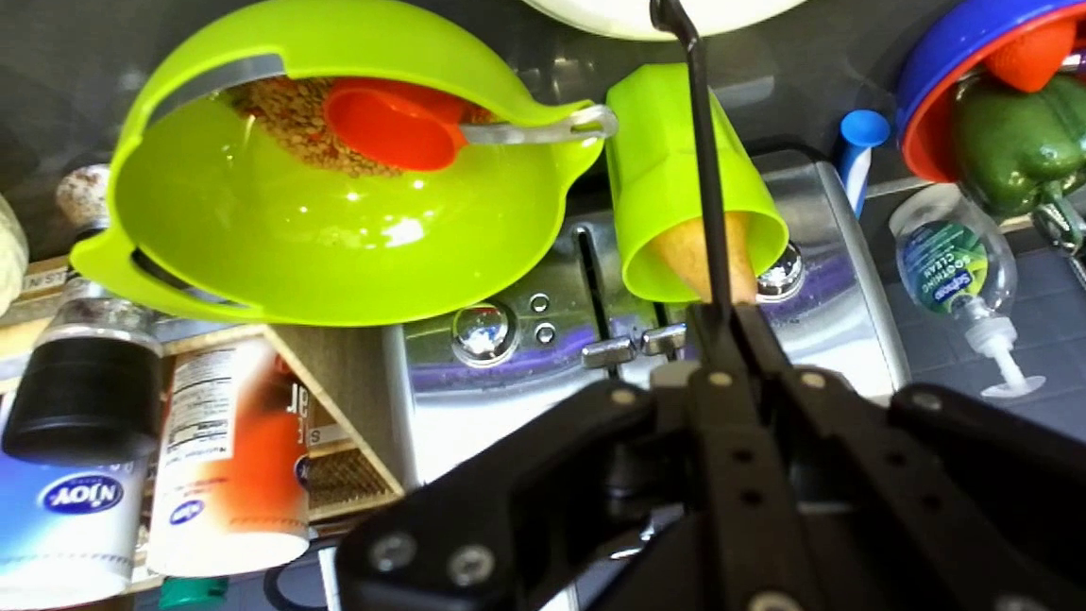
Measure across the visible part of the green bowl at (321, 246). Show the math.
Real span: about 18.2 cm
Edge pixels: (138, 98), (537, 261)
Span in pixels = sqrt((537 - 138)^2 + (261 - 98)^2) = 431 px
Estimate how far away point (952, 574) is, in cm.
7.4
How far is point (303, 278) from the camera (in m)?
0.37
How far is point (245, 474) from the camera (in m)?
0.37
